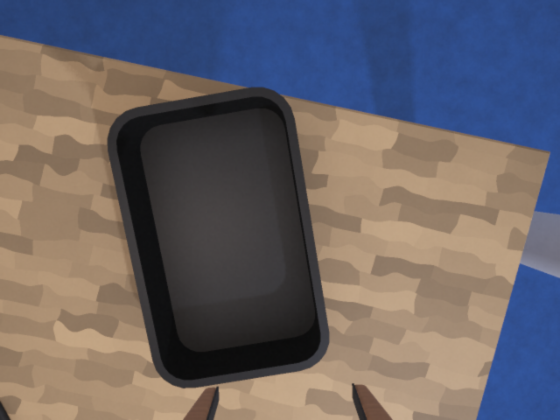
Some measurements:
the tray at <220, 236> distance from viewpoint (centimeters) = 28
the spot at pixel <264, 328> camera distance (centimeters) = 29
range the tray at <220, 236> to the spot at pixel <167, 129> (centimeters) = 9
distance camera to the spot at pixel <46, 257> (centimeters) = 28
